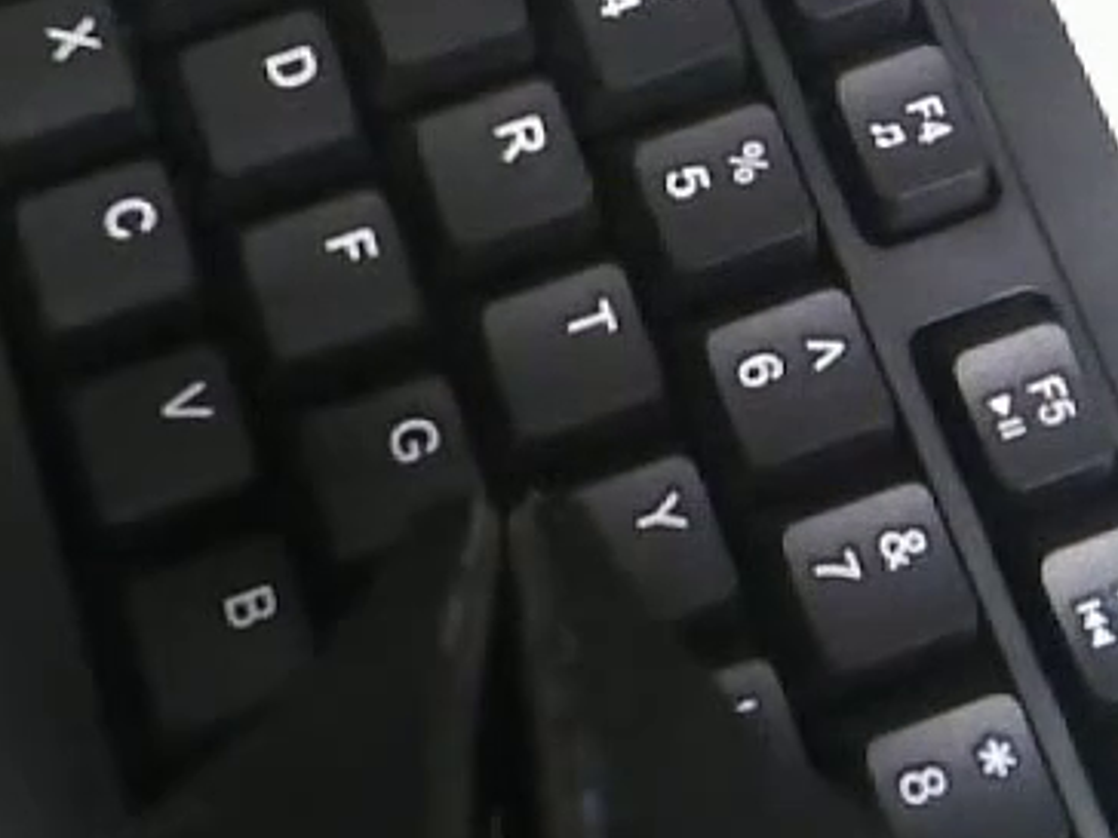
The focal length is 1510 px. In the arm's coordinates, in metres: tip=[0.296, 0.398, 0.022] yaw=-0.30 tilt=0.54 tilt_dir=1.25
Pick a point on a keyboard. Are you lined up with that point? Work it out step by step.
Keyboard: pixel (228, 81)
Going straight down, the gripper lands at: (494, 669)
Error right in the picture ≈ -0.026 m
Error up in the picture ≈ 0.055 m
Picture right, in the arm's axes = (cos(yaw), sin(yaw)) = (cos(-0.30), sin(-0.30)) = (0.955, -0.296)
Picture up, in the arm's axes = (-sin(yaw), cos(yaw)) = (0.296, 0.955)
Move = error right · picture right + error up · picture up = -0.026 · (0.955, -0.296) + 0.055 · (0.296, 0.955) = (-0.009, 0.060) m
New position = tip + move = (0.296, 0.398) + (-0.009, 0.060) = (0.287, 0.458) m
Length of the move = √((-0.009)² + 0.060²) = 0.061 m
Lined up (within 0.02 m)? 0.061 ≥ 0.02, so no
